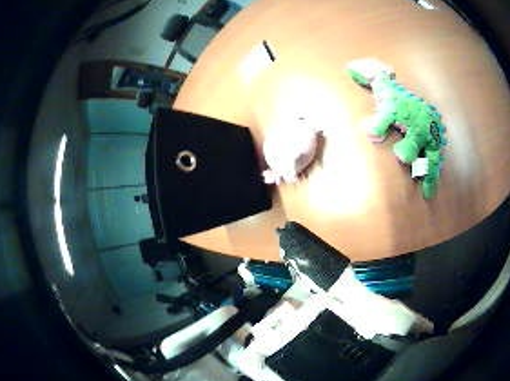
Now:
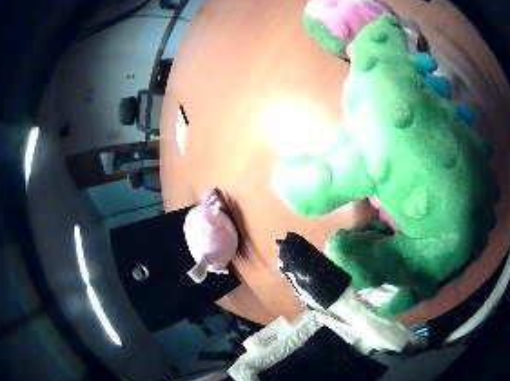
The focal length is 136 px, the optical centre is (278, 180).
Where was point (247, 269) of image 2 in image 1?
[297, 190]
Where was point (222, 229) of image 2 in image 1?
[314, 141]
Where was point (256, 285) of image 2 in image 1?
[297, 206]
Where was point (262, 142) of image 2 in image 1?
[366, 102]
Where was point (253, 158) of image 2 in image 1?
[355, 108]
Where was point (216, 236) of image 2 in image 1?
[311, 144]
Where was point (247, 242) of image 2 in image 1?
[316, 162]
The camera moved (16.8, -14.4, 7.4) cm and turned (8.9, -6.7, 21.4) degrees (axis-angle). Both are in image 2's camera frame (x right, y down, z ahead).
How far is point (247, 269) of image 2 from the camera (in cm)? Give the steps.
Same point in image 1: (297, 190)
Lens distortion: too large to triangulate
Depth: about 26.0 cm
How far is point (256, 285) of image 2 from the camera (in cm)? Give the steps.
Same point in image 1: (297, 206)
Lens distortion: too large to triangulate
Depth: about 25.4 cm
